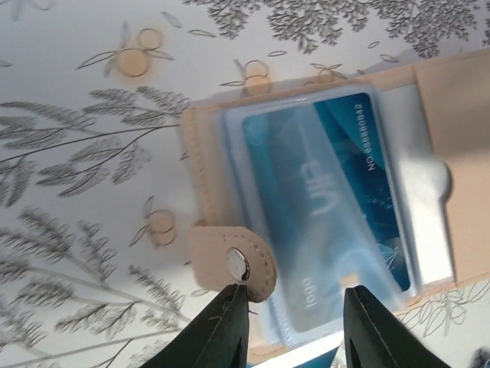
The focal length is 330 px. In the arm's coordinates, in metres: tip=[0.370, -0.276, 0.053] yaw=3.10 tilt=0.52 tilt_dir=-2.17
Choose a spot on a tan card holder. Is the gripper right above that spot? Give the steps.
Tan card holder: pixel (472, 83)
Going straight down, the gripper lands at: (272, 273)
Offset right in the image ≈ 0.091 m
Offset up in the image ≈ 0.079 m
Image right, in the arm's axes = (cos(yaw), sin(yaw)) = (cos(3.10), sin(3.10)) = (-0.999, 0.042)
Image up, in the arm's axes = (-sin(yaw), cos(yaw)) = (-0.042, -0.999)
Move = offset right * image right + offset up * image up = 0.091 * (-0.999, 0.042) + 0.079 * (-0.042, -0.999) = (-0.094, -0.075) m
Target = tip + move = (0.370, -0.276) + (-0.094, -0.075) = (0.276, -0.351) m
Length of the move = sqrt((-0.094)^2 + (-0.075)^2) = 0.120 m
Lined up (within 0.02 m)? 0.120 >= 0.02, so no
